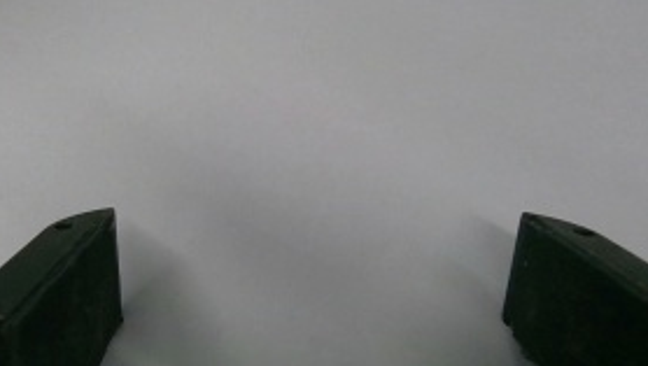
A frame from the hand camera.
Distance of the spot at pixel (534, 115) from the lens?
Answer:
0.133 meters
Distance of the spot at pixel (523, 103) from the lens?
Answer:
0.135 meters
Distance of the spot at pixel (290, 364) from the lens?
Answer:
0.095 meters
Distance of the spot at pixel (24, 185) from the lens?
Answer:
0.099 meters
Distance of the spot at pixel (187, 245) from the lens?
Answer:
0.105 meters
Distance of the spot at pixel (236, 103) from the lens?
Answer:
0.126 meters
